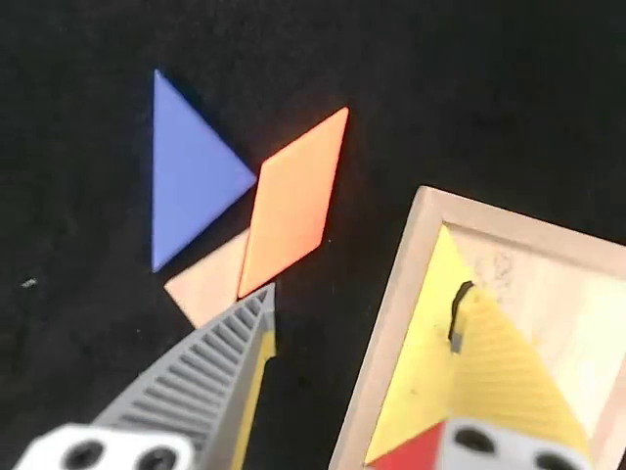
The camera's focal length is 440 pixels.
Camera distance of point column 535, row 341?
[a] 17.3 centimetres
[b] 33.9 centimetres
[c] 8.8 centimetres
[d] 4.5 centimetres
a
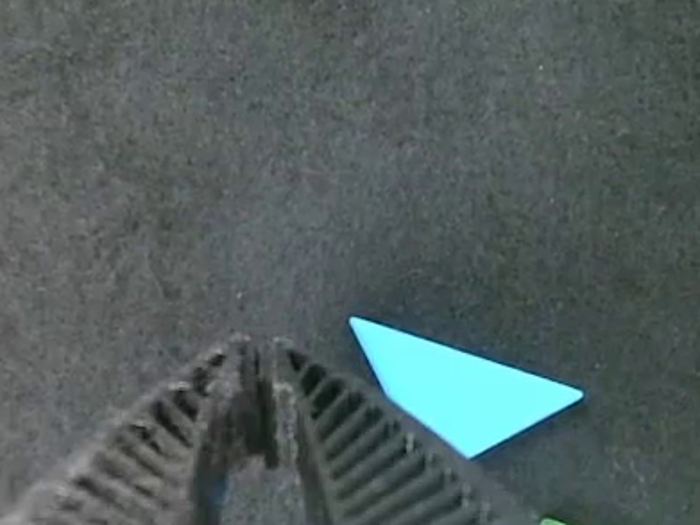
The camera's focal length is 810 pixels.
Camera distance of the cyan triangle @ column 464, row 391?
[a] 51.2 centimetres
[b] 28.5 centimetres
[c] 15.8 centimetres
c
